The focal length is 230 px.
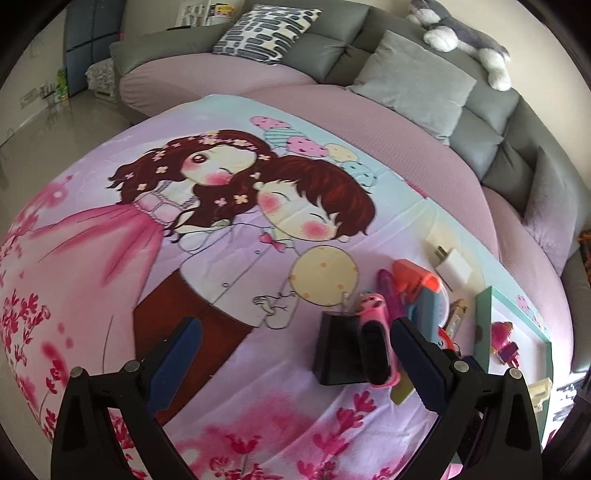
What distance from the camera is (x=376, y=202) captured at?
27.8 centimetres

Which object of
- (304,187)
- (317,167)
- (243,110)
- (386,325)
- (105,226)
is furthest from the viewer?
(243,110)

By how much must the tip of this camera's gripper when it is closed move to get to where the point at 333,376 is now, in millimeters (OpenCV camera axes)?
(27, 47, 5)

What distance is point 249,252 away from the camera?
0.655ft

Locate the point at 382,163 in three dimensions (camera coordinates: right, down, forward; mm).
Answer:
(165, -173, 382)

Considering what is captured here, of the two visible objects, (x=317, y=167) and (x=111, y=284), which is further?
(x=317, y=167)

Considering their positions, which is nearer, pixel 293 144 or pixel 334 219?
pixel 334 219

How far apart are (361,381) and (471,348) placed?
7.09 inches

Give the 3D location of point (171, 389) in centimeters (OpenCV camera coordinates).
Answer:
(-4.8, 5.3, 6.7)

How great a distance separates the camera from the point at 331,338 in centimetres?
14.1

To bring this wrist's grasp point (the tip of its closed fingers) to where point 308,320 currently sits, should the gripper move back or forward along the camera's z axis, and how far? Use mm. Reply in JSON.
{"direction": "forward", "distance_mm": 49}

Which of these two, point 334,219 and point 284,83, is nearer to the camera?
point 334,219

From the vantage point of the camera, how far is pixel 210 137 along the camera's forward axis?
0.268 meters

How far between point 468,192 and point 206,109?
2.049 feet

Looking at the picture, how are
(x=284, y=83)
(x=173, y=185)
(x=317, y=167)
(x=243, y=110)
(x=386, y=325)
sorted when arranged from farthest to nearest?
1. (x=284, y=83)
2. (x=243, y=110)
3. (x=317, y=167)
4. (x=173, y=185)
5. (x=386, y=325)

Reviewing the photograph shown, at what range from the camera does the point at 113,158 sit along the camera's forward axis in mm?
213

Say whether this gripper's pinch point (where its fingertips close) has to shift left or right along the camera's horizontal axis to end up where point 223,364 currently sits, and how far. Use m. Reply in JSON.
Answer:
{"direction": "left", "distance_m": 0.050}

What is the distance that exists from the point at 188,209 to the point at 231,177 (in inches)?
2.47

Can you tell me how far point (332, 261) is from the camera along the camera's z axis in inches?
8.47

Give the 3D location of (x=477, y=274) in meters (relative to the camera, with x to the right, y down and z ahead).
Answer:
(0.281, 0.031, 0.264)

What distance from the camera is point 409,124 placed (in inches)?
22.25

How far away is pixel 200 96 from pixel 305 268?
1.969 ft

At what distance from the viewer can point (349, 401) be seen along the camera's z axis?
14.8 cm

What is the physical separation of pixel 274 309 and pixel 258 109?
0.373 m

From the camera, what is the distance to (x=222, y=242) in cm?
19.7

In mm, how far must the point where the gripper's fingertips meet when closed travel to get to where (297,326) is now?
49

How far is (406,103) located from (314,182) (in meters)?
0.619
